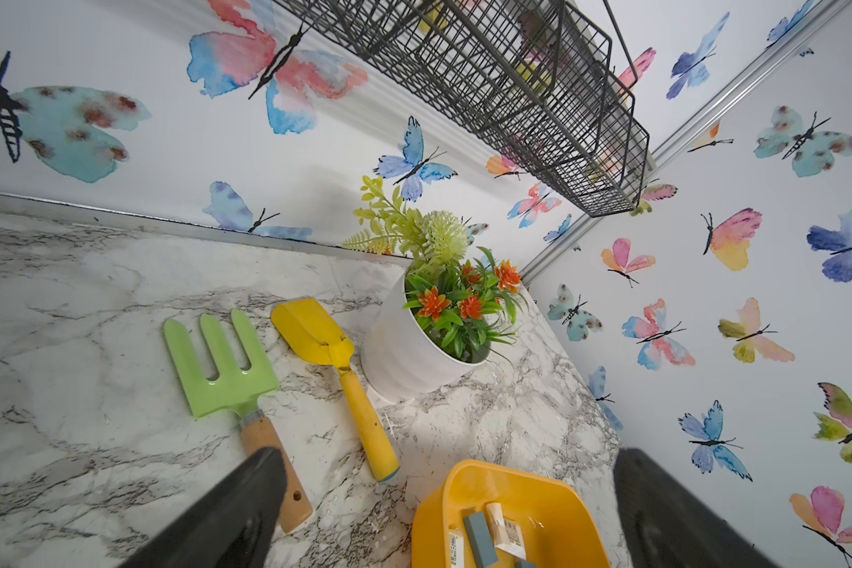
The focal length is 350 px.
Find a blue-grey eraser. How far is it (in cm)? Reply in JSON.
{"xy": [478, 532], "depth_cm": 36.7}
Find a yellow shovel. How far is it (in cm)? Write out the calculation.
Pixel: (306, 326)
Endpoints: (292, 301), (399, 465)
Size in pixels = sqrt((399 - 292)**2 + (465 - 301)**2) = 196 px
True size ~ 19.6 cm
Distance from the camera = focal length * true size / size in pixels = 350 * 19.6 / 196 = 35.0 cm
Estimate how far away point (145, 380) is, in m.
0.27
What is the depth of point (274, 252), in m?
0.43
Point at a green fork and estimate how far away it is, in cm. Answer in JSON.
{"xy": [234, 391], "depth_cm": 29.7}
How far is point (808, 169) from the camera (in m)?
0.67
